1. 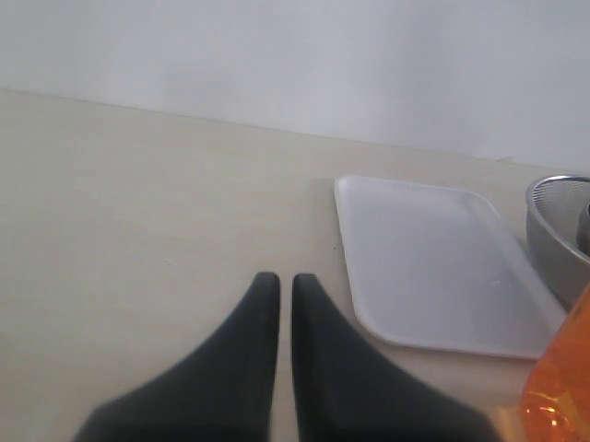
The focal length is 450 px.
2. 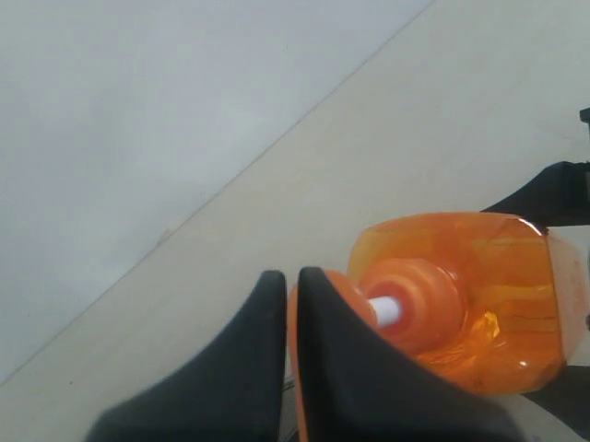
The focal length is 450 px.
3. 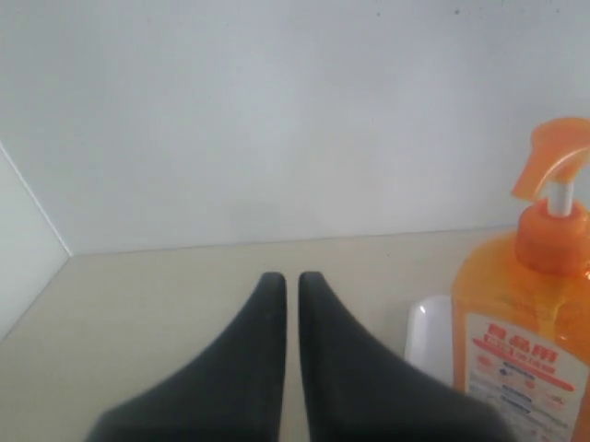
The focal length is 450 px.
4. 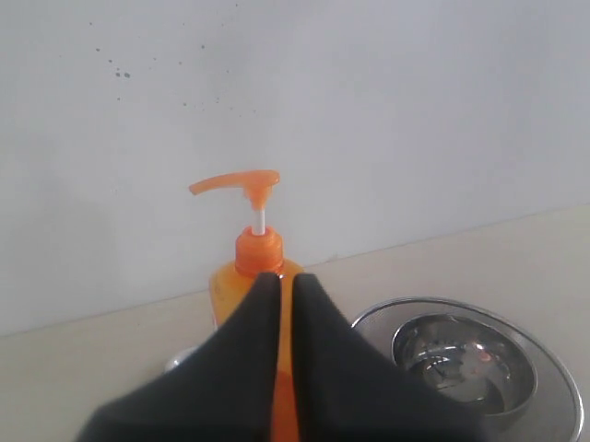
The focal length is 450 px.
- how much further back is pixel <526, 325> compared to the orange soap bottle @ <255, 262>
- about 27.8 centimetres
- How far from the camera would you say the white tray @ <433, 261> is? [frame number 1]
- about 44.8 centimetres
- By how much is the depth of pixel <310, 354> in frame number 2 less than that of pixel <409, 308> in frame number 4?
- 45.8 centimetres
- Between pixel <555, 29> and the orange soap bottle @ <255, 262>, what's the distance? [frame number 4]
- about 64.0 centimetres
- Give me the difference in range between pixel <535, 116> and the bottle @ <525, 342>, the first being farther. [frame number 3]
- about 25.4 centimetres
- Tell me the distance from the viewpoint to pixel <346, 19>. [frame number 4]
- about 57.2 centimetres
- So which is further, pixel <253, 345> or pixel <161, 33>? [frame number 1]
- pixel <161, 33>
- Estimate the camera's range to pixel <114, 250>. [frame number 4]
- about 60.1 centimetres
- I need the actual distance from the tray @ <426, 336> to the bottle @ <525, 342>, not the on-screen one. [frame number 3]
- about 24.8 centimetres
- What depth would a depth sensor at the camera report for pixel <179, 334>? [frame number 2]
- about 40.2 centimetres
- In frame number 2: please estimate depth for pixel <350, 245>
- about 41.0 centimetres
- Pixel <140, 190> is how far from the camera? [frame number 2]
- about 41.3 centimetres
